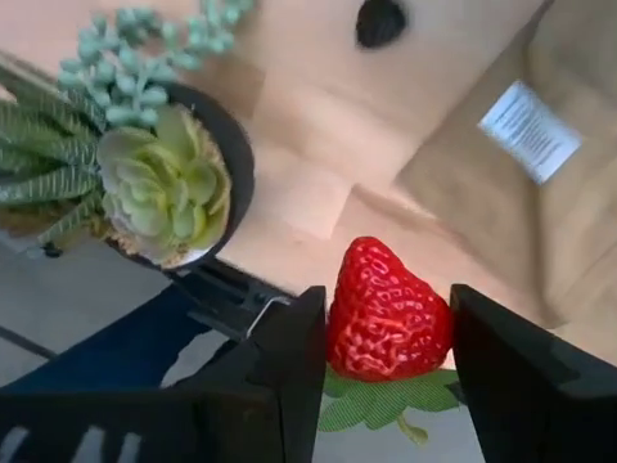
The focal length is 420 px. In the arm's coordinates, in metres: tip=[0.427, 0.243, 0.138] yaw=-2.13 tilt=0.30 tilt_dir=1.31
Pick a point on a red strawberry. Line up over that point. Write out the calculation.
Red strawberry: pixel (390, 315)
Going straight down, the gripper lands at: (394, 303)
Error right in the picture ≈ 0.002 m
Error up in the picture ≈ 0.006 m (measured parallel to the ground, though from here the point appears below the landing spot)
Picture right, in the arm's axes = (cos(yaw), sin(yaw)) = (cos(-2.13), sin(-2.13)) = (-0.531, -0.848)
Picture up, in the arm's axes = (-sin(yaw), cos(yaw)) = (0.848, -0.531)
Move = error right · picture right + error up · picture up = 0.002 · (-0.531, -0.848) + 0.006 · (0.848, -0.531) = (0.004, -0.005) m
New position = tip + move = (0.427, 0.243) + (0.004, -0.005) = (0.431, 0.238) m
Distance to move = √(0.004² + (-0.005)²) = 0.006 m
Lined up already (within 0.02 m)? 0.006 < 0.02, so yes
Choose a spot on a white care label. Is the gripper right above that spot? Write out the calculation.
White care label: pixel (521, 122)
Going straight down, the gripper lands at: (394, 303)
Error right in the picture ≈ 0.036 m
Error up in the picture ≈ 0.023 m
Picture right, in the arm's axes = (cos(yaw), sin(yaw)) = (cos(-2.13), sin(-2.13)) = (-0.531, -0.848)
Picture up, in the arm's axes = (-sin(yaw), cos(yaw)) = (0.848, -0.531)
Move = error right · picture right + error up · picture up = 0.036 · (-0.531, -0.848) + 0.023 · (0.848, -0.531) = (0.000, -0.043) m
New position = tip + move = (0.427, 0.243) + (0.000, -0.043) = (0.427, 0.200) m
Distance to move = √(0.000² + (-0.043)²) = 0.043 m
Lined up (within 0.02 m)? 0.043 ≥ 0.02, so no
